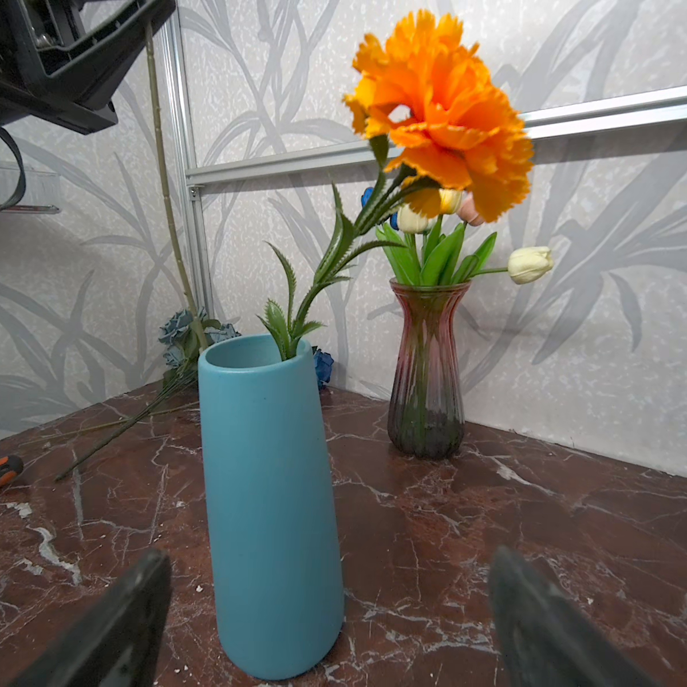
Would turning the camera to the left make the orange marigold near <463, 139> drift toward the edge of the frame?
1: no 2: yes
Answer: 2
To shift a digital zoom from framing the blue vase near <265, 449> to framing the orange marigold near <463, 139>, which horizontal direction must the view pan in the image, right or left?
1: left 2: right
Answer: 2
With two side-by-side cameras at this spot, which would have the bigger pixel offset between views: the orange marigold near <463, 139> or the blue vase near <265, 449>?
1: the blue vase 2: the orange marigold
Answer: 2
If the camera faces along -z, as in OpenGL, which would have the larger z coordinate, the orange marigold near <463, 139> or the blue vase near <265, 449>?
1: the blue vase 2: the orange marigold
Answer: 2
